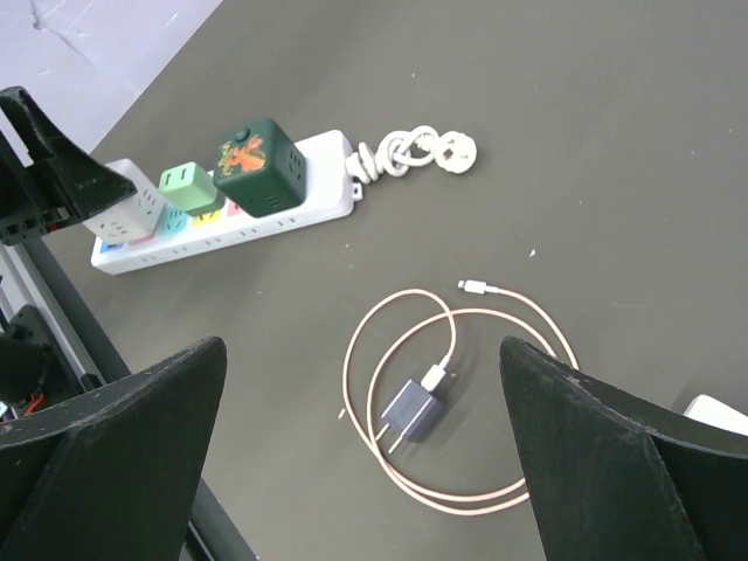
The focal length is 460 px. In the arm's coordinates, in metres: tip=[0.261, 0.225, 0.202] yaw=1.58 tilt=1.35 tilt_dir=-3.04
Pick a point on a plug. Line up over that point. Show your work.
Plug: pixel (409, 411)
Where the gripper would land: (468, 430)
Error right in the image ≈ -0.033 m
Error up in the image ≈ 0.010 m
Image right, in the arm's axes = (cos(yaw), sin(yaw)) = (cos(1.58), sin(1.58)) = (-0.009, 1.000)
Image up, in the arm's axes = (-sin(yaw), cos(yaw)) = (-1.000, -0.009)
Move = error right * image right + error up * image up = -0.033 * (-0.009, 1.000) + 0.010 * (-1.000, -0.009) = (-0.010, -0.033) m
Goal = tip + move = (0.261, 0.225) + (-0.010, -0.033) = (0.251, 0.192) m
Distance to move = sqrt((-0.010)^2 + (-0.033)^2) = 0.034 m
Lined up before the move (within 0.02 m)? 0.034 >= 0.02, so no
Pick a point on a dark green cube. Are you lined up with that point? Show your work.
Dark green cube: pixel (260, 152)
Where the gripper would land: (468, 430)
Error right in the image ≈ -0.128 m
Error up in the image ≈ 0.204 m
Image right, in the arm's axes = (cos(yaw), sin(yaw)) = (cos(1.58), sin(1.58)) = (-0.009, 1.000)
Image up, in the arm's axes = (-sin(yaw), cos(yaw)) = (-1.000, -0.009)
Move = error right * image right + error up * image up = -0.128 * (-0.009, 1.000) + 0.204 * (-1.000, -0.009) = (-0.203, -0.130) m
Goal = tip + move = (0.261, 0.225) + (-0.203, -0.130) = (0.058, 0.095) m
Distance to move = sqrt((-0.203)^2 + (-0.130)^2) = 0.241 m
Lined up (within 0.02 m)? 0.241 >= 0.02, so no
